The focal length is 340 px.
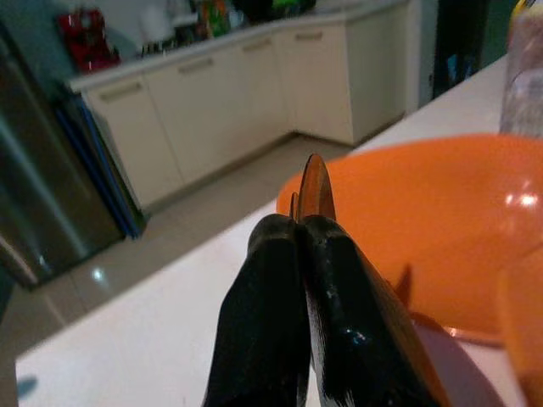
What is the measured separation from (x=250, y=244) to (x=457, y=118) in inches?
16.20

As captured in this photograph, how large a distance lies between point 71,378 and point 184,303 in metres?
0.078

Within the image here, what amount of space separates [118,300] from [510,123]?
1.216 feet

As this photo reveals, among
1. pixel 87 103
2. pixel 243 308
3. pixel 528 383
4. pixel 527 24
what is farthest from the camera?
pixel 87 103

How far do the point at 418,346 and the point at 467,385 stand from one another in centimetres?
13.0

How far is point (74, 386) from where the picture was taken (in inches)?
8.05

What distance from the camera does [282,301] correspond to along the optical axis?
2.43 inches

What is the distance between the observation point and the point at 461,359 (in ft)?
0.545

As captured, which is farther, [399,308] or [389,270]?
[389,270]

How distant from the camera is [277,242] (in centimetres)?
7.5

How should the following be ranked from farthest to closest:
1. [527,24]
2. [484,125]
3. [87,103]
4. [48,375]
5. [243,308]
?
[87,103], [484,125], [527,24], [48,375], [243,308]

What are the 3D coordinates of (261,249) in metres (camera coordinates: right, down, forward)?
(-0.003, 0.010, 0.073)

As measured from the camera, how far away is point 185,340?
21.3 cm

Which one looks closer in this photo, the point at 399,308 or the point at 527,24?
the point at 399,308

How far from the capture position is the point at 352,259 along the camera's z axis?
2.80 inches

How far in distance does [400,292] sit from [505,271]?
0.200 feet

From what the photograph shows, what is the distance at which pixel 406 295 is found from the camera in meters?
0.199

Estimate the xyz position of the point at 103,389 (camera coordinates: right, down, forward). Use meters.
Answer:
(-0.099, 0.109, 0.198)

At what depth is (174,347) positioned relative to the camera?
0.690 feet

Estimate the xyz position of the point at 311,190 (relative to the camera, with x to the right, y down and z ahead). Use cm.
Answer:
(1.3, -0.4, 12.1)

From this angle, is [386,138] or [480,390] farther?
[386,138]

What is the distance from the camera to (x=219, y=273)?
25.9 centimetres

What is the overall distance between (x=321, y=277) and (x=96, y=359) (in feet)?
0.688
